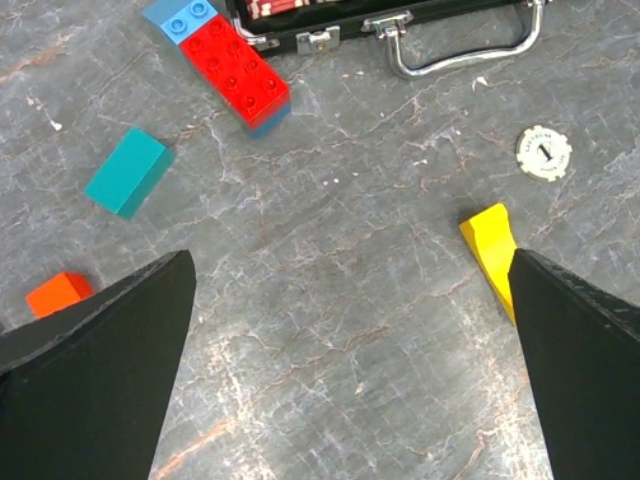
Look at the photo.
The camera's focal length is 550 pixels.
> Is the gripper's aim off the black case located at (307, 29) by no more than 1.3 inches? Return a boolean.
False
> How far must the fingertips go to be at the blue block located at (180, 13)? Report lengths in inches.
Roughly 9.5 inches
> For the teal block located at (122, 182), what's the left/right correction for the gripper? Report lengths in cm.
13.9 centimetres to the left
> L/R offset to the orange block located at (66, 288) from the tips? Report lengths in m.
0.165 metres to the left
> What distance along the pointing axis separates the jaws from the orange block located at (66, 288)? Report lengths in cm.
Roughly 7.8 centimetres
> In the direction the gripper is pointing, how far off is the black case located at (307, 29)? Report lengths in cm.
Roughly 22.0 centimetres
